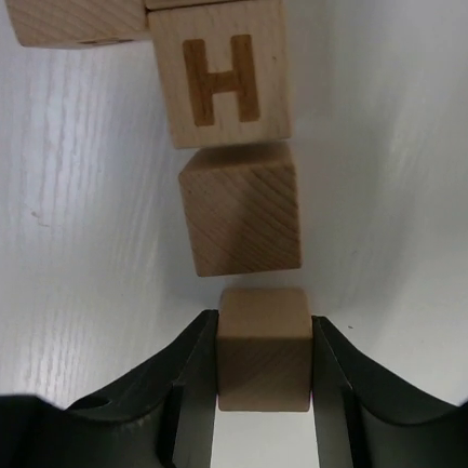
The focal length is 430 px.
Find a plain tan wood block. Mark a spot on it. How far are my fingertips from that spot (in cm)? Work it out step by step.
Where the fingertips would meet: at (261, 326), depth ≈ 14.9 cm
Plain tan wood block: at (238, 189), depth ≈ 10.6 cm
Ahead = object depth − fingertip depth = 10.6 − 14.9 = -4.3 cm
Right of the fingertips ≈ -0.5 cm
Down from the fingertips ≈ -4.0 cm
Distance = √(ahead² + right² + down²) = √((-4.3)² + (-0.5)² + (-4.0)²) = 5.9 cm
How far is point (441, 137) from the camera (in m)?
0.129
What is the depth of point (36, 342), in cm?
16.3
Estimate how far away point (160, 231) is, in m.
0.143
